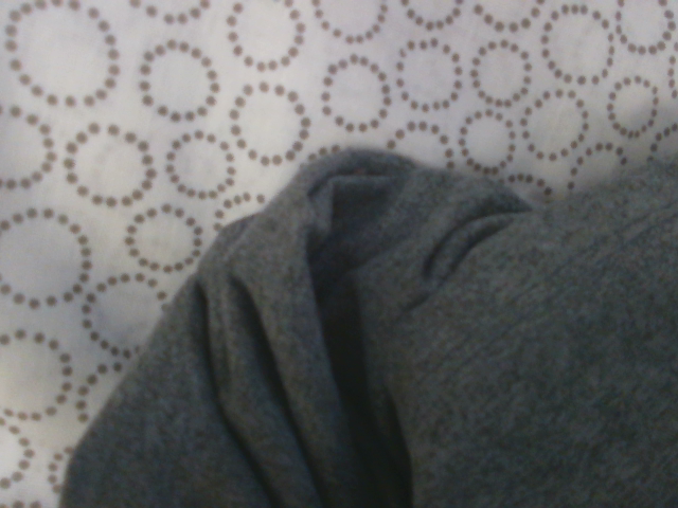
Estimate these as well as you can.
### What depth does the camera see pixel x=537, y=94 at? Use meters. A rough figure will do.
About 0.13 m.

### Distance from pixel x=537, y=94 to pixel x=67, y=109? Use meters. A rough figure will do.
About 0.09 m.

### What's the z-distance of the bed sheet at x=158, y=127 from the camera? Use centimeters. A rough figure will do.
About 12 cm.

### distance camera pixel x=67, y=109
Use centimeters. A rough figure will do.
About 11 cm.

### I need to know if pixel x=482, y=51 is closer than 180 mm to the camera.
Yes.

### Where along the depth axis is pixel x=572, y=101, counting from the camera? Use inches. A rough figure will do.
About 5 in.

